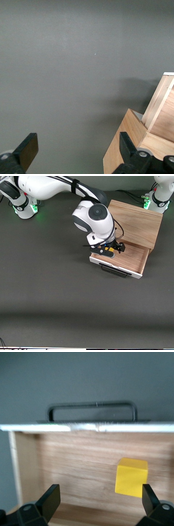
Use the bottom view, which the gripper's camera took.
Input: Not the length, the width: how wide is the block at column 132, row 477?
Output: 0.05 m
